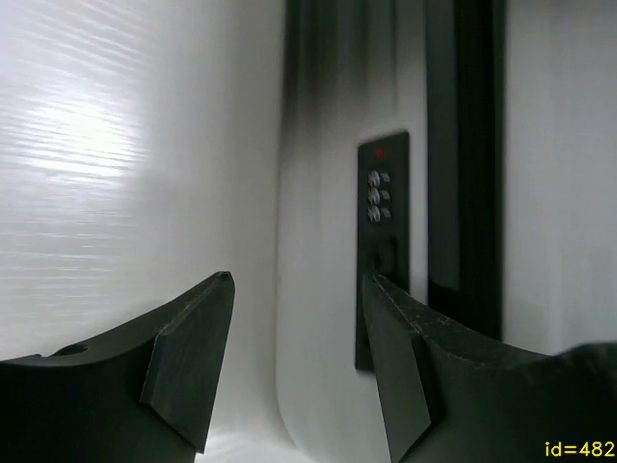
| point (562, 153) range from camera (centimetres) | 11.0 |
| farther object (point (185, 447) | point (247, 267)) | point (247, 267) |
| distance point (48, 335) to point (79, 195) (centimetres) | 5.2 |
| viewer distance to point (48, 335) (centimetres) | 13.4 |
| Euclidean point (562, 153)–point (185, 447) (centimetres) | 13.2 |
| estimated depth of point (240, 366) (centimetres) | 19.3 |
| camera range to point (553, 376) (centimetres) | 3.8 |
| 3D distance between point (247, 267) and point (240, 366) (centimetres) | 5.0 |
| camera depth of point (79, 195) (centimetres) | 14.3 |
